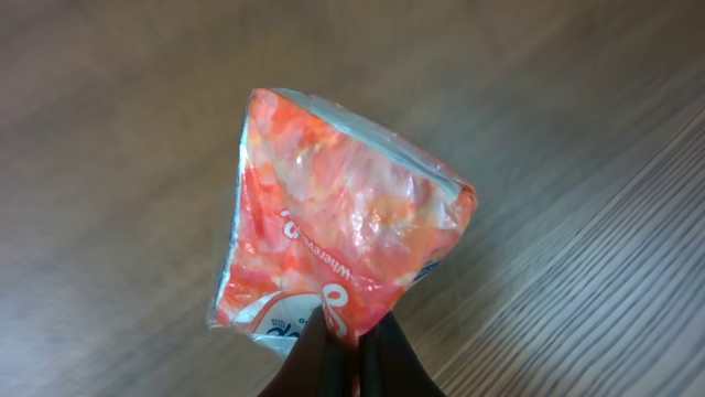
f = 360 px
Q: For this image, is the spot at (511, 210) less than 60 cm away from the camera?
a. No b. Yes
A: b
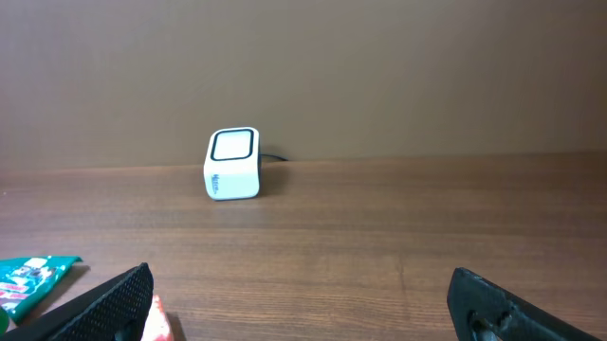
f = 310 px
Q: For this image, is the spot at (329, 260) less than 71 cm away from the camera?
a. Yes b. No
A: a
